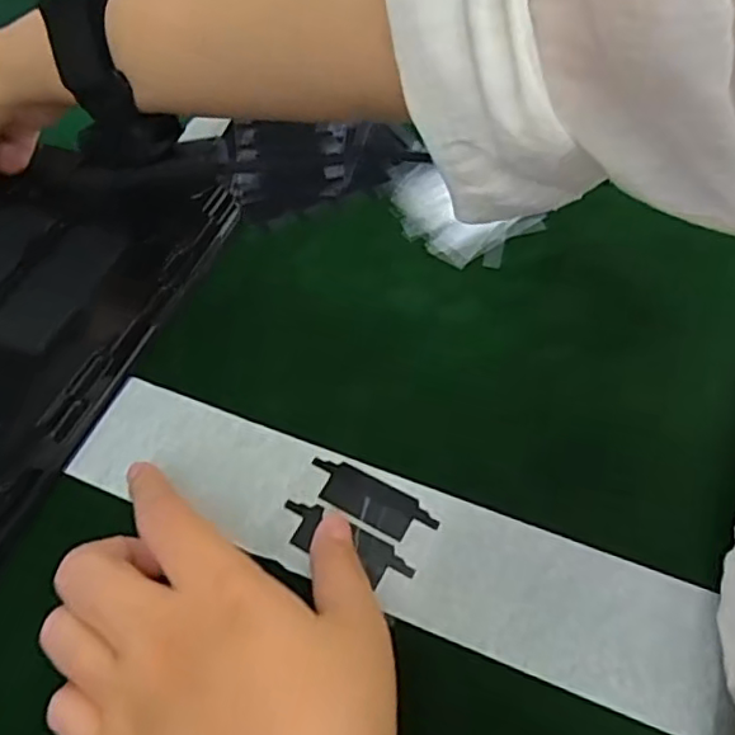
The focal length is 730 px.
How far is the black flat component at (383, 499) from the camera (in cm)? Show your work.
Edges: (312, 462), (437, 530)
Actual size ≈ 5.6 cm
Size in pixels = sqrt((437 - 312)^2 + (530 - 462)^2) = 142 px
Depth = focal length * actual size / size in pixels = 730 * 5.6 / 142 = 28.8 cm
